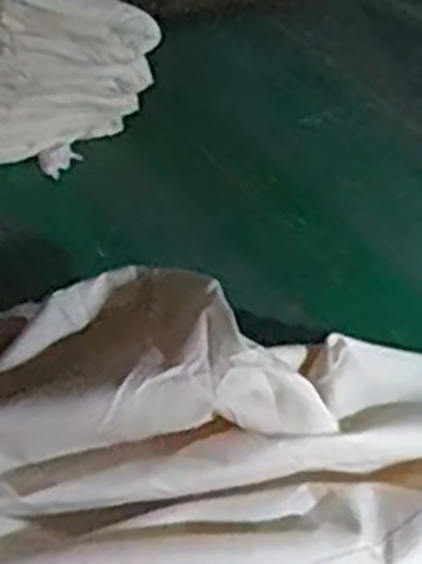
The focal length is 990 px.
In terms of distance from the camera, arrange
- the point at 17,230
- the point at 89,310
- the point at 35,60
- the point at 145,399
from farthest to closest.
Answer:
the point at 17,230
the point at 35,60
the point at 89,310
the point at 145,399

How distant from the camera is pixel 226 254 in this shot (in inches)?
49.78

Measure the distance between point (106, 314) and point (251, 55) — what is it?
0.500m

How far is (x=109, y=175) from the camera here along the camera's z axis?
3.846 feet

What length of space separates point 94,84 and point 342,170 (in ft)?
1.205

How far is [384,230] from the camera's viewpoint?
4.267 feet

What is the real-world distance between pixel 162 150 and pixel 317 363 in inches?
18.52

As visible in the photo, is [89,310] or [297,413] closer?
[297,413]

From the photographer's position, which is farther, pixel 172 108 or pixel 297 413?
pixel 172 108

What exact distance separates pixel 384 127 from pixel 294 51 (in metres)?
0.160

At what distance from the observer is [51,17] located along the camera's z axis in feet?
3.375

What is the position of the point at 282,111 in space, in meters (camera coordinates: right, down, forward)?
(0.088, -0.211, 1.232)

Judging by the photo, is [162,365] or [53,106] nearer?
[162,365]

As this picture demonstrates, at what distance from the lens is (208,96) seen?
3.918 feet

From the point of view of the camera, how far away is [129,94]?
1.110 meters

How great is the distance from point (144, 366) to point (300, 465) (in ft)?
0.454

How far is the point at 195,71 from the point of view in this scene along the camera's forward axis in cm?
118.1

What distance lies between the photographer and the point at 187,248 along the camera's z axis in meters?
1.250

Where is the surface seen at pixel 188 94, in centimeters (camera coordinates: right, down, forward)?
(-2.7, -22.2, 117.9)

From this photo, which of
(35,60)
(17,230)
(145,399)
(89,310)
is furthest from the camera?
(17,230)

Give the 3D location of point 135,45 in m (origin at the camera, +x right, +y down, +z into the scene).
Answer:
(-0.078, -0.245, 1.027)

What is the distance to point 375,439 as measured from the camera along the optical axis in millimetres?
758

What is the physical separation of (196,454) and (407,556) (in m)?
0.168
